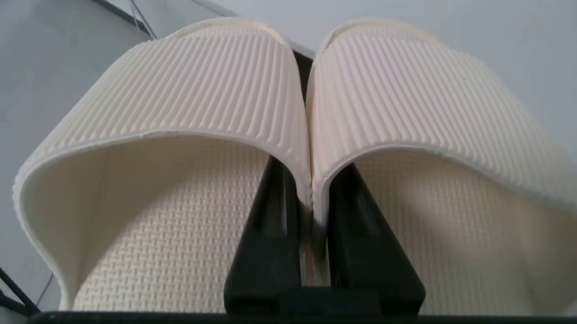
### Which has the larger depth value, the point at 552,54 or the point at 51,114?
the point at 51,114

### Say the depth of the point at 51,112.
4.6 ft

### Compute the depth of the point at 52,96 in camera coordinates.
4.7 ft

### Say the depth of the point at 105,46.
4.9 ft

